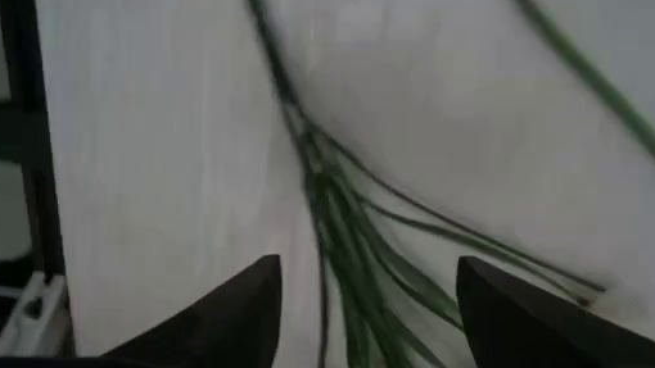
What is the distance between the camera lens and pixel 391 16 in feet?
0.488

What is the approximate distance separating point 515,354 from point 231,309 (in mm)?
52

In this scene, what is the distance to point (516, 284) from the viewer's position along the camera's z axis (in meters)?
0.084

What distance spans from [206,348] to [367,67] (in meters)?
0.120

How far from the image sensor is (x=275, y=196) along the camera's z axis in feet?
0.566

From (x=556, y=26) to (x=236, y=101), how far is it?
11.7 centimetres

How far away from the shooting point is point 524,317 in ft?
0.236

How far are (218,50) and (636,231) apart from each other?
6.72 inches

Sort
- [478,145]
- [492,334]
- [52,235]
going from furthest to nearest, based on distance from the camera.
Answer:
[52,235], [478,145], [492,334]

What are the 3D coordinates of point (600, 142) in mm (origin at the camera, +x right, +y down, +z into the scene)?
(97, -15, 147)

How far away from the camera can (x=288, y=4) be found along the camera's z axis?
0.503 ft

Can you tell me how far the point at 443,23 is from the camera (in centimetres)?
14.6

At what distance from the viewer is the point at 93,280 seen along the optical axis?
198 mm

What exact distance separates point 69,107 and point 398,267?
15.3 centimetres

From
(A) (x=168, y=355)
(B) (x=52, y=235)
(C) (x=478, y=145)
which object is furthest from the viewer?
(B) (x=52, y=235)

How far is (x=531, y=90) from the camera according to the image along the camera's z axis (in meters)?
0.147

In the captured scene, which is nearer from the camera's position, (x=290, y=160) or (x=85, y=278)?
(x=290, y=160)

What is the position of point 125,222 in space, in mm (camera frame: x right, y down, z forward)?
(-90, 17, 187)

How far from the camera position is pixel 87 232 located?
0.192 metres

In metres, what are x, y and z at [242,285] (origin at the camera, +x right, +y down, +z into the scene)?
(-0.017, 0.021, 0.085)

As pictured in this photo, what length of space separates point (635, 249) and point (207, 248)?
6.75 inches

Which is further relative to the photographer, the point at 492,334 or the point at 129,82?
the point at 129,82

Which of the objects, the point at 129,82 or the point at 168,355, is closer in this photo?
the point at 168,355
